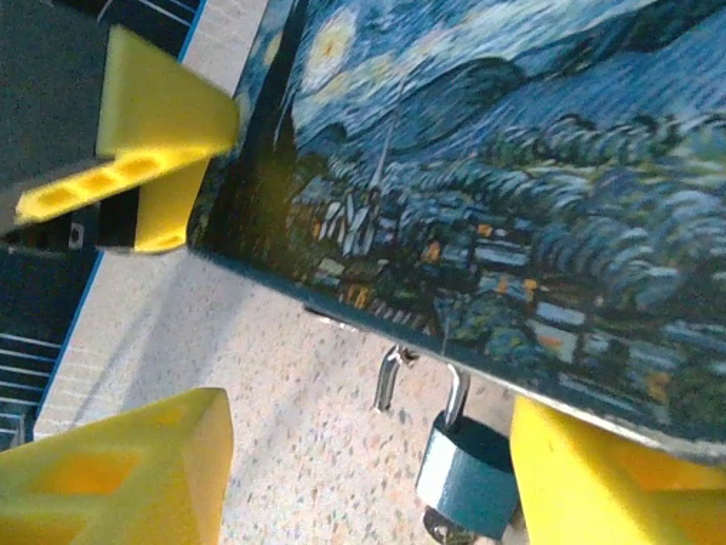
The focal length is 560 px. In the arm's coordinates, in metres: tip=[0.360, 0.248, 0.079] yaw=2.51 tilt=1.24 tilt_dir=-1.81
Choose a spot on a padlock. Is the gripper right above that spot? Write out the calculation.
Padlock: at (475, 481)
Spot straight below the gripper: (370, 415)
Error right in the image: about -0.020 m, ignoring height (the point only appears right of the landing spot because of the viewpoint)
Error up in the image: about -0.003 m
Image right, in the arm's axes = (cos(yaw), sin(yaw)) = (cos(2.51), sin(2.51)) = (-0.807, 0.590)
Image up, in the arm's axes = (-sin(yaw), cos(yaw)) = (-0.590, -0.807)
Move = error right * image right + error up * image up = -0.020 * (-0.807, 0.590) + (-0.003) * (-0.590, -0.807) = (0.018, -0.009) m
New position = tip + move = (0.360, 0.248) + (0.018, -0.009) = (0.378, 0.239) m
Length of the move = sqrt(0.018^2 + (-0.009)^2) = 0.02012 m
Lined up (within 0.02 m)? 0.02012 >= 0.02, so no
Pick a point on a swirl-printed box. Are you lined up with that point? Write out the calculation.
Swirl-printed box: at (546, 102)
Spot straight below the gripper: (370, 415)
Error right in the image: about 0.047 m
Error up in the image: about 0.032 m
Image right, in the arm's axes = (cos(yaw), sin(yaw)) = (cos(2.51), sin(2.51)) = (-0.807, 0.590)
Image up, in the arm's axes = (-sin(yaw), cos(yaw)) = (-0.590, -0.807)
Move = error right * image right + error up * image up = 0.047 * (-0.807, 0.590) + 0.032 * (-0.590, -0.807) = (-0.057, 0.002) m
New position = tip + move = (0.360, 0.248) + (-0.057, 0.002) = (0.303, 0.250) m
Length of the move = sqrt((-0.057)^2 + 0.002^2) = 0.057 m
Lined up (within 0.02 m)? 0.057 >= 0.02, so no
